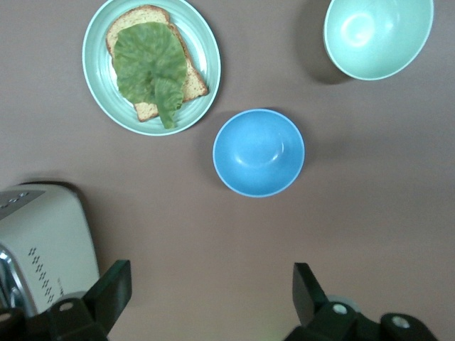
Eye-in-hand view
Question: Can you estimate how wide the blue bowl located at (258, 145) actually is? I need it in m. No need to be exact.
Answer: 0.14 metres

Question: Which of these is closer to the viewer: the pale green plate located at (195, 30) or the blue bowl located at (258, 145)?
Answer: the pale green plate

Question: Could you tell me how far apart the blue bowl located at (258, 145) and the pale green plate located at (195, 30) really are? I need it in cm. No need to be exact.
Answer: 20 centimetres

